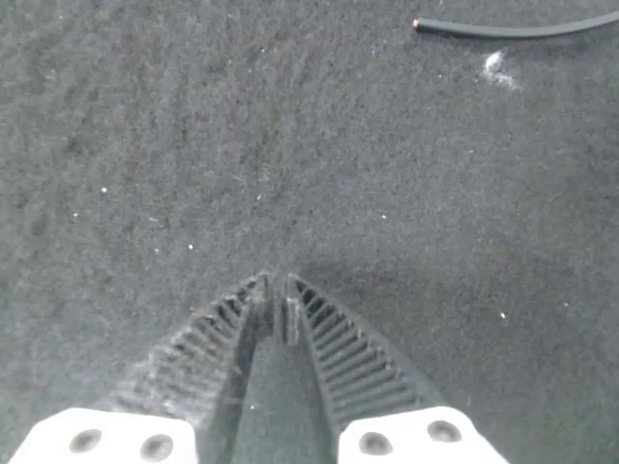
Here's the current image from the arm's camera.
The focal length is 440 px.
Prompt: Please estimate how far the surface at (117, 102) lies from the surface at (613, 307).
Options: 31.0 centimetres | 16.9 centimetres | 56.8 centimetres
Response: 16.9 centimetres

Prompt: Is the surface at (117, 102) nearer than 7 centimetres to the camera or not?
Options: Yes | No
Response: No

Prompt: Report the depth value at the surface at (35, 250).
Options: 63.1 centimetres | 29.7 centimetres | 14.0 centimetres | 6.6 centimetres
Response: 14.0 centimetres

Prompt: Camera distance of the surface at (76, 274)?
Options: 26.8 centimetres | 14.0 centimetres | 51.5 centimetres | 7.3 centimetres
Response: 14.0 centimetres

